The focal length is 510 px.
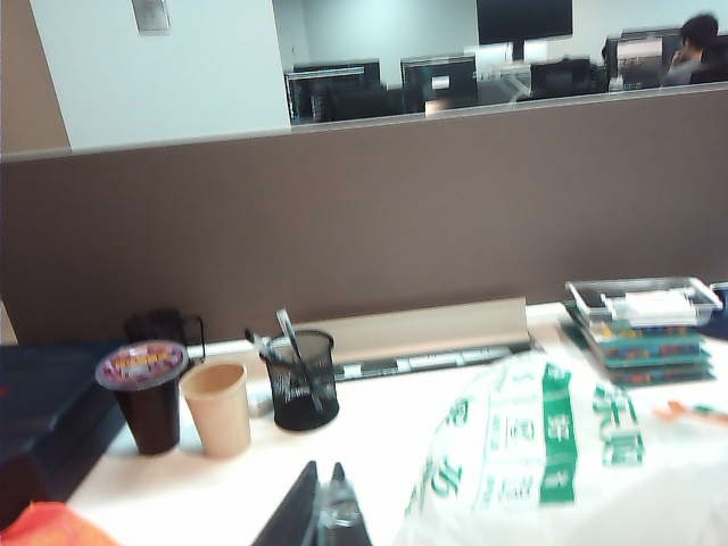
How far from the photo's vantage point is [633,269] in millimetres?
836

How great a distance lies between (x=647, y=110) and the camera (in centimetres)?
74.0

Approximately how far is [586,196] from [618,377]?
10.87 inches

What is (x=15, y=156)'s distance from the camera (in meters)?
0.700

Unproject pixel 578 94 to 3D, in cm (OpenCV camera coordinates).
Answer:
(110.1, -96.6, 279.3)

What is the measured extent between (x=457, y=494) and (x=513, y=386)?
4.13 inches

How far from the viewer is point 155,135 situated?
1993 mm

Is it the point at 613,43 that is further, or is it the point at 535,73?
the point at 613,43

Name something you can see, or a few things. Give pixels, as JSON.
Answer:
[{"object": "mesh pen holder", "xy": [302, 381]}]

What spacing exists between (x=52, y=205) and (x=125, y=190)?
10.3 cm

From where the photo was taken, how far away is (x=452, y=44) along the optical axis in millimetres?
4832

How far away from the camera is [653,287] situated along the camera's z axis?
74.5 centimetres

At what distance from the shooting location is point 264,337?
827 millimetres

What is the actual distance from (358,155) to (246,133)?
0.159 meters

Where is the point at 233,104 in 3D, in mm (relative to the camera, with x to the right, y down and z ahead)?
(-589, -717, 2181)

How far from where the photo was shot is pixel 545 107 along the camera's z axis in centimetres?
72.7

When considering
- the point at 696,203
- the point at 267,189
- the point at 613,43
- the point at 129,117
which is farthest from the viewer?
the point at 613,43

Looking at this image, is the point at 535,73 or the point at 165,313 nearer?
the point at 165,313
